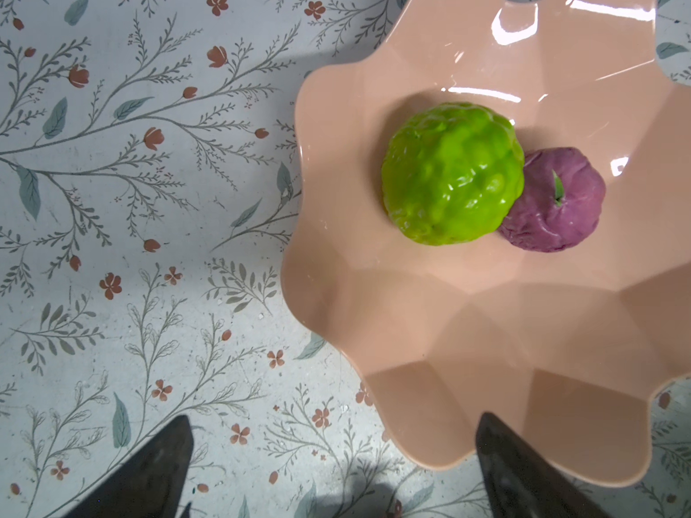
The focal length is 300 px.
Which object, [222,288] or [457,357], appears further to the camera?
[222,288]

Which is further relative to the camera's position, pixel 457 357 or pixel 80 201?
pixel 80 201

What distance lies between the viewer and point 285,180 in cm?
21.8

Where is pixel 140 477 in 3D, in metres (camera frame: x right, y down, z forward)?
(-0.048, 0.048, 0.068)

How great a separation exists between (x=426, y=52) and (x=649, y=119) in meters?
0.134

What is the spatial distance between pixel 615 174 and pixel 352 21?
0.205 metres

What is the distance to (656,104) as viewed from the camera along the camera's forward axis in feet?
0.590

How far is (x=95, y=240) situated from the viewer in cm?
21.1

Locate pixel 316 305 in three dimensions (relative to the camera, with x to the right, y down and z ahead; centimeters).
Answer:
(-1.5, 2.3, 15.5)

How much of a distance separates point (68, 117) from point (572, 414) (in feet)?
1.236

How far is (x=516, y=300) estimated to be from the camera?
20.8 centimetres

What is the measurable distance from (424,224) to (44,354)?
27.3 cm

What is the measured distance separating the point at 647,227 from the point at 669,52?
0.474 ft

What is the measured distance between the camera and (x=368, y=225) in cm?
19.5

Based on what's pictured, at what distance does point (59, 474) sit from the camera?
20.0 centimetres

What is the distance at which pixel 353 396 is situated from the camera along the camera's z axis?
0.210 metres

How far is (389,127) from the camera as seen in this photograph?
7.60 inches

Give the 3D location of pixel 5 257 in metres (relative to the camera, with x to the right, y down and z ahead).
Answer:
(-0.249, -0.001, 0.208)

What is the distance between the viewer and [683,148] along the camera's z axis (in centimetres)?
17.8

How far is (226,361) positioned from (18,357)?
0.150 m
